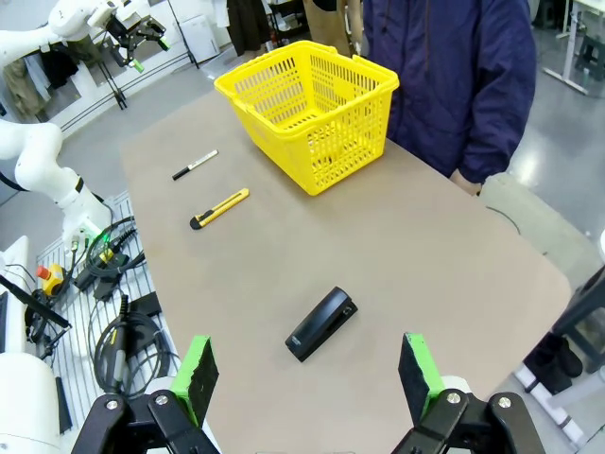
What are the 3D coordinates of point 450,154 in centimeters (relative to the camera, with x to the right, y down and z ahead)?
(36.9, -19.9, 78.9)

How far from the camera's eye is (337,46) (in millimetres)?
2043

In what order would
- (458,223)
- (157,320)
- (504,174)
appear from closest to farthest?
(458,223) → (157,320) → (504,174)

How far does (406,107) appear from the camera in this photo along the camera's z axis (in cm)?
78.6

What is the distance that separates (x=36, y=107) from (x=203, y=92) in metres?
1.946

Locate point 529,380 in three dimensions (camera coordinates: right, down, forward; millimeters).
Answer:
(908, 585, 1068)

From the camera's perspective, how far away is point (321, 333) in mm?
469

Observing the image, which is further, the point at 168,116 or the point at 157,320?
the point at 168,116

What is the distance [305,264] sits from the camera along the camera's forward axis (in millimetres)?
589

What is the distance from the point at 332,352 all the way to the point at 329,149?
13.51 inches

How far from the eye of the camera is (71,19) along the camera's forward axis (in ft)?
1.849

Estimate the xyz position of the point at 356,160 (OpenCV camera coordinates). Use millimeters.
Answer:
(108, -148, 668)

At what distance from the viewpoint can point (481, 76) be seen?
61.0cm

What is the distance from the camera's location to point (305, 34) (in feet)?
9.516

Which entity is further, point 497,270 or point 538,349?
point 538,349

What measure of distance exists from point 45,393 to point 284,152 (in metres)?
0.563

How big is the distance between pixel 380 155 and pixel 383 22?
1.121 ft

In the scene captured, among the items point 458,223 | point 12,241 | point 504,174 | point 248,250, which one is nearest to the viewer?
point 458,223

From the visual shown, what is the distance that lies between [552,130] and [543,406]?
189.1cm

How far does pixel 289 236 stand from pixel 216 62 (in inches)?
143.10

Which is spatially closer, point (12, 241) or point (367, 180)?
point (367, 180)

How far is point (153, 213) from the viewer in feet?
2.530

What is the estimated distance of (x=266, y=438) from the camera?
0.422 meters
